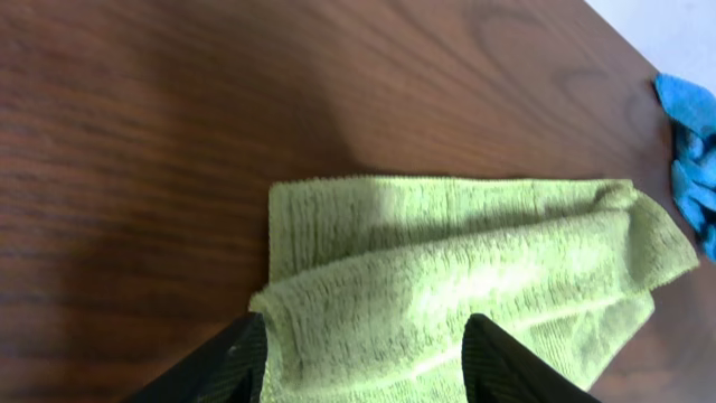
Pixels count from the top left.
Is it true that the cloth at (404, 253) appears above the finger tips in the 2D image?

yes

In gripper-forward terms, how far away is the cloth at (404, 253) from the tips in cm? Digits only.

4.9

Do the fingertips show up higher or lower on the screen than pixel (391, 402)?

higher

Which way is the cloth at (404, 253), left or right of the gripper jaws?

right

